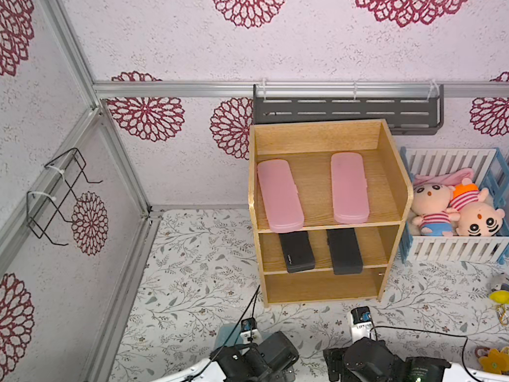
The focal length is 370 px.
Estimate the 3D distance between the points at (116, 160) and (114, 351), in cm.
55.4
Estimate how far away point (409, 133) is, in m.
0.962
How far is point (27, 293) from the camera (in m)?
0.752
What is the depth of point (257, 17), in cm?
83.7
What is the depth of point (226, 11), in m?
0.826
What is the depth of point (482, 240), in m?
1.030
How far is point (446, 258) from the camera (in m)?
1.090
